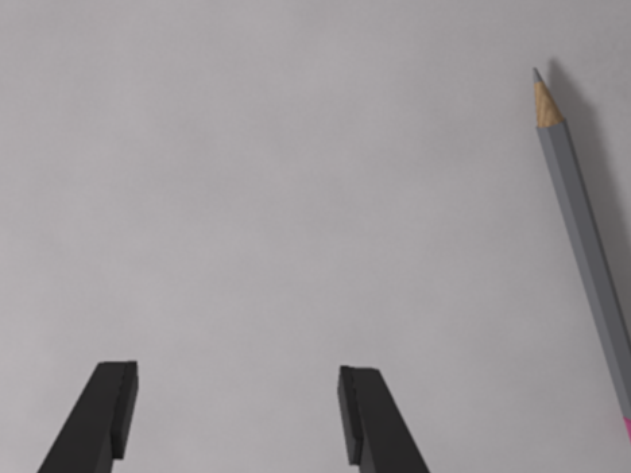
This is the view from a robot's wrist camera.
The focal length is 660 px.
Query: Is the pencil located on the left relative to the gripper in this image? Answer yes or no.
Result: no
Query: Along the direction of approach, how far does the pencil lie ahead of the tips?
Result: 7 cm
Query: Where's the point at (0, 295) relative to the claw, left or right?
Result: left
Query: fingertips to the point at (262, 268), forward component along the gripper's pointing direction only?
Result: 8 cm
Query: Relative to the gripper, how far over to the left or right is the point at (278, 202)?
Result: right by 1 cm
